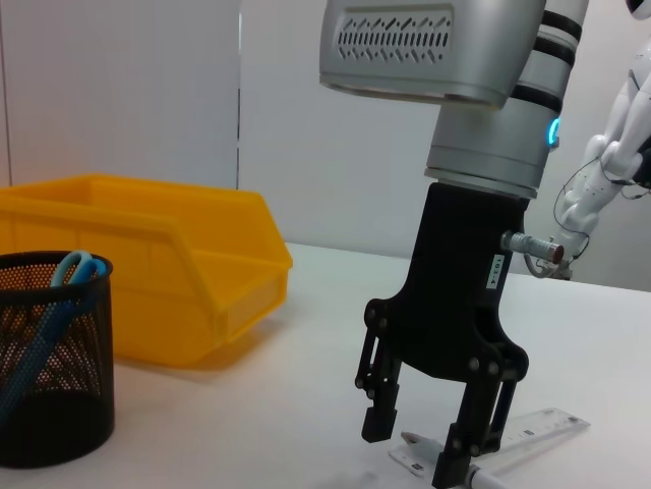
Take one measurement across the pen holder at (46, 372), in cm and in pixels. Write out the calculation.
Physical size ≈ 12.9 cm
Edges: (57, 251), (57, 464)
Size in pixels = 464 - 251 = 213 px
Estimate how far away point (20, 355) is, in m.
0.333
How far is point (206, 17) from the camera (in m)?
0.764
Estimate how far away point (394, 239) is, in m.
0.850
